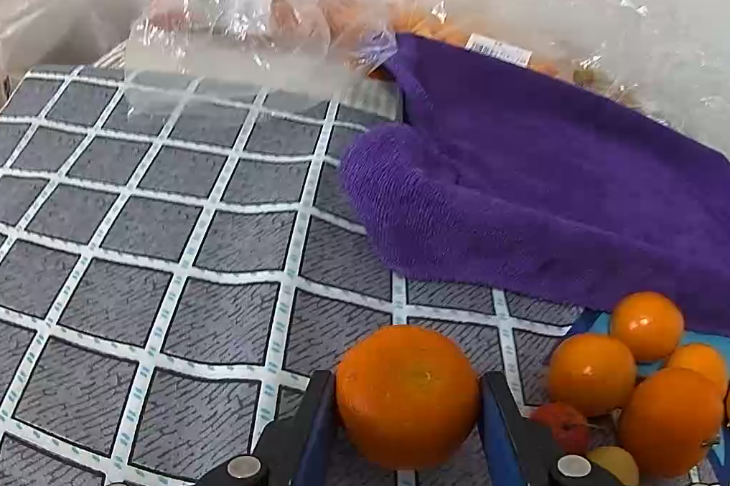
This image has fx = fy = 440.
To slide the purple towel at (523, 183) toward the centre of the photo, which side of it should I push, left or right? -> right
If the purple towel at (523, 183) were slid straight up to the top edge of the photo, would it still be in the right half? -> yes
